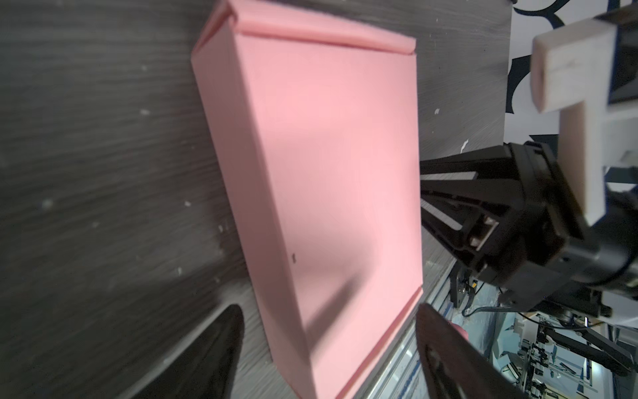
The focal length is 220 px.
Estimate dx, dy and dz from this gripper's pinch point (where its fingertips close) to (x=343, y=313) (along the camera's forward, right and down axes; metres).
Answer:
(0.006, 0.008, 0.001)

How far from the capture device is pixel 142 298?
8.3 cm

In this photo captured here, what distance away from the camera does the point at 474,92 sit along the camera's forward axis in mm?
328

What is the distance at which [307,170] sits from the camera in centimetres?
7.9

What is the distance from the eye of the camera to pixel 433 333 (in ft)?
0.236

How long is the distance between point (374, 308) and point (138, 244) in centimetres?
10.7

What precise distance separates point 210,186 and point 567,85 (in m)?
0.165

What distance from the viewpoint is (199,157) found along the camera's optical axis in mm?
91

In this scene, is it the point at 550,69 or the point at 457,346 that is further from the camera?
the point at 550,69

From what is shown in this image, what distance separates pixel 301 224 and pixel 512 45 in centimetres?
67.3

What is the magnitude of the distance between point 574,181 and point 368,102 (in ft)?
0.426

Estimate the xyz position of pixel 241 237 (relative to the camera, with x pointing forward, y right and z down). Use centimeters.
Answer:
(10.4, -4.0, 2.0)

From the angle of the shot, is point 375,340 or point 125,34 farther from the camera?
point 375,340

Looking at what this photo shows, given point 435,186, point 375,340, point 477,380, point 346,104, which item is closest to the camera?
point 477,380

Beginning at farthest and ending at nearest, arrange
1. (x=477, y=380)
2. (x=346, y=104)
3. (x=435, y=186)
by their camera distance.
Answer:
1. (x=435, y=186)
2. (x=346, y=104)
3. (x=477, y=380)

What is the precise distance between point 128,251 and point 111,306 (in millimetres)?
18

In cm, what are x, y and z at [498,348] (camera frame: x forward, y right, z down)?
(62.7, 47.9, 41.8)

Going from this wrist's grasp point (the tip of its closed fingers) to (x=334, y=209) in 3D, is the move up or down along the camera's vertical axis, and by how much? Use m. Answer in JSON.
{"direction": "up", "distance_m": 0.043}

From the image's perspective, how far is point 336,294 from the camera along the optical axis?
0.095 metres

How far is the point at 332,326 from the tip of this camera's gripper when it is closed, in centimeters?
0.5

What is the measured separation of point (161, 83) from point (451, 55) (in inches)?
11.39

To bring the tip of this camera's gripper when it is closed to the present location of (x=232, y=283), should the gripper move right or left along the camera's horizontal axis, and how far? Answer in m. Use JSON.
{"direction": "left", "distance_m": 0.045}

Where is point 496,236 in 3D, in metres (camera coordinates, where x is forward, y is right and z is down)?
(0.141, 0.107, 0.028)

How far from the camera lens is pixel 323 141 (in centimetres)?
8.3

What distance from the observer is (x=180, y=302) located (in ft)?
0.304

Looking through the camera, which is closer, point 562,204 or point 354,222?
point 354,222

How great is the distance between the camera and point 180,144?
0.086 meters
